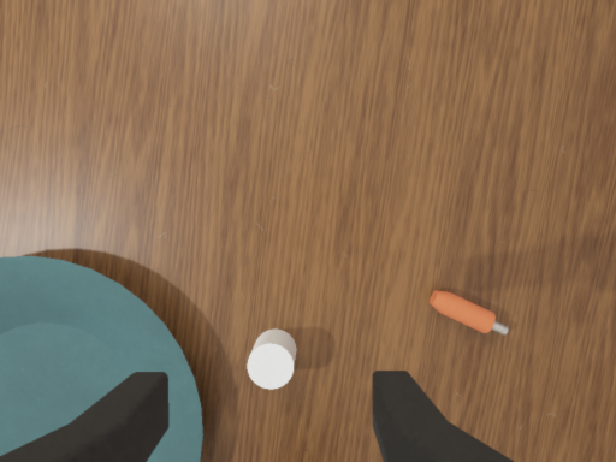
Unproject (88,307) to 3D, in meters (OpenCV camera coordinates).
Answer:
(-0.121, 0.042, 0.227)

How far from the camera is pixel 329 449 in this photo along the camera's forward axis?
0.788 feet

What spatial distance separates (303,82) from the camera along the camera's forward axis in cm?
22.6

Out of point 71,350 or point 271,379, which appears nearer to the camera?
point 271,379

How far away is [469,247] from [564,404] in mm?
107

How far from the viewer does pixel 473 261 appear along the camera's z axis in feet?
0.755

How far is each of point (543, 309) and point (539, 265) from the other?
0.025m

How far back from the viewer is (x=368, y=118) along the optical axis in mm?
226

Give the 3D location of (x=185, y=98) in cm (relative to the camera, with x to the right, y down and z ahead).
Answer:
(-6.8, -7.4, 22.8)

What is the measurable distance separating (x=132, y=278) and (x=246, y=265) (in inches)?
2.60

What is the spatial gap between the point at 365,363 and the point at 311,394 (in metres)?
0.036

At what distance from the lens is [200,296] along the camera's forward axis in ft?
0.774

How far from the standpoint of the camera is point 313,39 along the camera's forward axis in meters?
0.224

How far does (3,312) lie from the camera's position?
9.08 inches

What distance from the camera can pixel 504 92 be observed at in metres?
0.223

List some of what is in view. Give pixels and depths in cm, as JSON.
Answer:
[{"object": "plate", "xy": [82, 354], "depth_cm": 23.6}, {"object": "plug", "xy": [466, 313], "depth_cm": 22.0}, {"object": "cap", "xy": [272, 359], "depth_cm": 21.2}]
